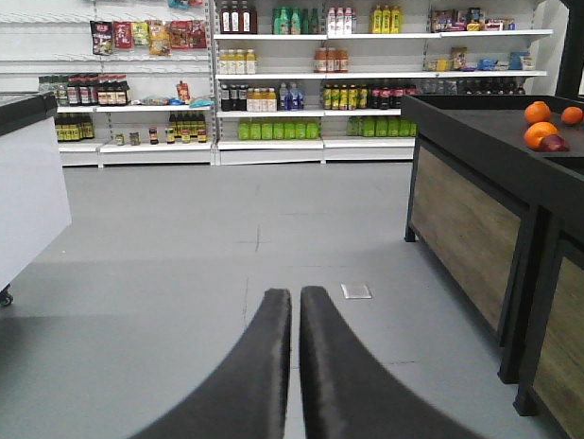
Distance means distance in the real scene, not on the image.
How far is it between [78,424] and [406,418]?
60.03 inches

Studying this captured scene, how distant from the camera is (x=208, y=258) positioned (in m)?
2.30

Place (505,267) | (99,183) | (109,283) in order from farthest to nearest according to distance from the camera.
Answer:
(99,183) > (109,283) > (505,267)

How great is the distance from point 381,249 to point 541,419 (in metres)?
1.16

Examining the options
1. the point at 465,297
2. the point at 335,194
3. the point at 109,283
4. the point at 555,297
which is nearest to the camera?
the point at 555,297

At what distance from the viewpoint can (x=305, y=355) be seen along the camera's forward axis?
0.333ft

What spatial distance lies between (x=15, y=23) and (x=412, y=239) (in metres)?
3.59

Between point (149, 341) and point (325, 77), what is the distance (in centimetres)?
272.9

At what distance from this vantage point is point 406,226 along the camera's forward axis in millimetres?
2451

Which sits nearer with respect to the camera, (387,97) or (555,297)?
(555,297)

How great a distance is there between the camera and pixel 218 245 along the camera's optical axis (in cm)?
244.0

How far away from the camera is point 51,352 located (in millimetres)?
1646

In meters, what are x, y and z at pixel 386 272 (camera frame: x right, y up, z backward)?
(0.435, -0.241, -2.155)

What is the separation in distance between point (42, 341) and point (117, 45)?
113.95 inches

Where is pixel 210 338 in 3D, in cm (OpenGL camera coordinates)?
(-29.6, -42.9, -170.8)

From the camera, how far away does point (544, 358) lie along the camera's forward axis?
1.20 metres

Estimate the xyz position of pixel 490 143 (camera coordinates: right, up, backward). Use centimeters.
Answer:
(57.4, 22.0, -135.2)

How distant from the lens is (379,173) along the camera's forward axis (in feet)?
11.87

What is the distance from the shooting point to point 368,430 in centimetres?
6.2

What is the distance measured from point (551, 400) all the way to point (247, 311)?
1070 mm

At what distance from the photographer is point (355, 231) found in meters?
2.60

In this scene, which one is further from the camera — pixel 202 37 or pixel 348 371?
pixel 202 37

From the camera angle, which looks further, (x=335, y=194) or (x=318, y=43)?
(x=318, y=43)
